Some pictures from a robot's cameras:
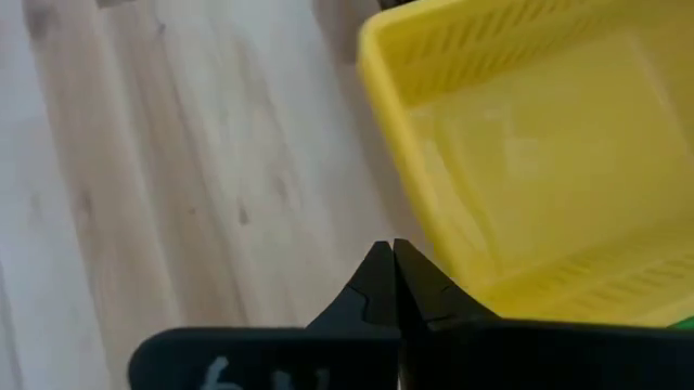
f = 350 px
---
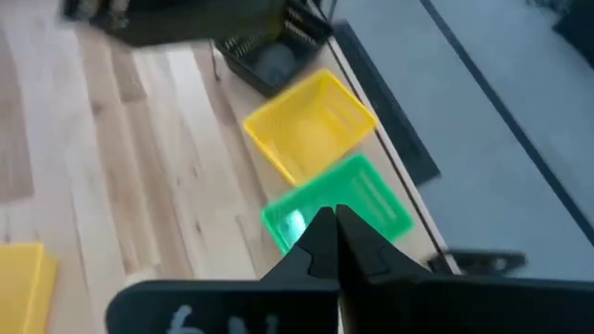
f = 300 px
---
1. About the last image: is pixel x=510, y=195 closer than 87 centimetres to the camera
Nope
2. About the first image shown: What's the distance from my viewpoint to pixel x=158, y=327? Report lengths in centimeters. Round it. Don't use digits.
Twenty centimetres
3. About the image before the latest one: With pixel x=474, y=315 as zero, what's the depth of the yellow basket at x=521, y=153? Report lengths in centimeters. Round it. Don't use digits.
Fifteen centimetres
